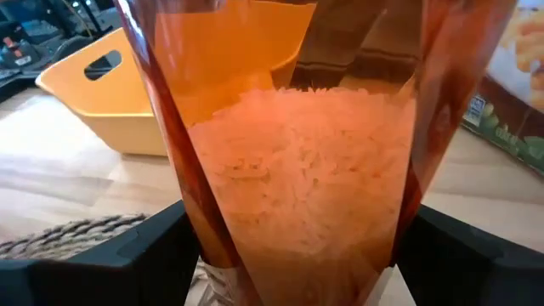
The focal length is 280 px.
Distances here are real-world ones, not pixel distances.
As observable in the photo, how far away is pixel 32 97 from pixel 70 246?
404 mm

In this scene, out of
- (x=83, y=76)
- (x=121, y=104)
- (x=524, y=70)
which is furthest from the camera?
(x=121, y=104)

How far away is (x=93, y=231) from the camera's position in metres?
0.186

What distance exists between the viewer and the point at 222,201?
6.2cm

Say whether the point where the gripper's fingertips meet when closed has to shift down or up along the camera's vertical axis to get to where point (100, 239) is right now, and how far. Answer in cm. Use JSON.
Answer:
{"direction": "down", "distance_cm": 3.7}

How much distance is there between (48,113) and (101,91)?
0.197 metres

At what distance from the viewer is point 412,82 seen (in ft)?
0.161

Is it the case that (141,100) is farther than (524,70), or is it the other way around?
(141,100)

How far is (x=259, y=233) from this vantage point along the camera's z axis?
65 mm

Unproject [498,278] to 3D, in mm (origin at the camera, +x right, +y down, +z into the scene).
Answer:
(48, 26, 58)

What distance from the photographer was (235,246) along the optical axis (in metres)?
0.069

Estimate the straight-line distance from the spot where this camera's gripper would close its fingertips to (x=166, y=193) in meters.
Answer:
0.136

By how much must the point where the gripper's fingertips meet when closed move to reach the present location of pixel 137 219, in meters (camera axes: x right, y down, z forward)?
(-0.103, 0.027, 0.081)

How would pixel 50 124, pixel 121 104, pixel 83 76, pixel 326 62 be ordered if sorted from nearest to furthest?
1. pixel 326 62
2. pixel 83 76
3. pixel 121 104
4. pixel 50 124

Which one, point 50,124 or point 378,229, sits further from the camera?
point 50,124

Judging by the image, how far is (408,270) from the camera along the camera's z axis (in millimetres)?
88

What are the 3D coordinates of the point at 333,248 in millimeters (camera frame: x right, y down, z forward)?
(15, 22, 66)

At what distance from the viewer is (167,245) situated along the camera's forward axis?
0.234ft

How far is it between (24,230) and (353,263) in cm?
25.5

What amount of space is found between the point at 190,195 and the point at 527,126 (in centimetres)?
17.8

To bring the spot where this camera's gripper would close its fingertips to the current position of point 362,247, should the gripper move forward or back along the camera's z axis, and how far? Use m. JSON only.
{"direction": "back", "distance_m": 0.042}

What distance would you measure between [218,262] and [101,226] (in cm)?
15.7

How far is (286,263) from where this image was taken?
6.8 centimetres

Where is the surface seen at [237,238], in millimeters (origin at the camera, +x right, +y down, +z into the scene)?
(-8, 20, 67)

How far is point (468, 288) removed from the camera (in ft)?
0.214

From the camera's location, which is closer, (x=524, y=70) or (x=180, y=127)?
(x=180, y=127)

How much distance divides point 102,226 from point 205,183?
170 millimetres
